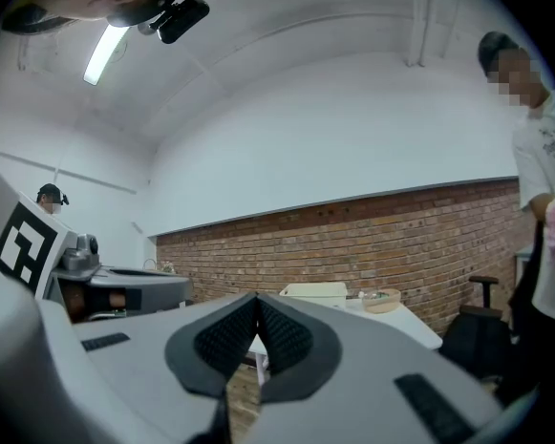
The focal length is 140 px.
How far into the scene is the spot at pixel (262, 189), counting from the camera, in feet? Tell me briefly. Looks like 3.5 ft.
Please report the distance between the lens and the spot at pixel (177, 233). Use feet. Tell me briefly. Approximately 5.2 ft.
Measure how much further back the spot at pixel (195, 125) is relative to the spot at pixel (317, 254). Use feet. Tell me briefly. 1.8 ft, approximately.
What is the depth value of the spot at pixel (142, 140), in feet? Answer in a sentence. I'd say 5.6 ft.
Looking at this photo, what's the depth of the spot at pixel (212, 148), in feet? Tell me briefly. Roughly 4.4 ft.
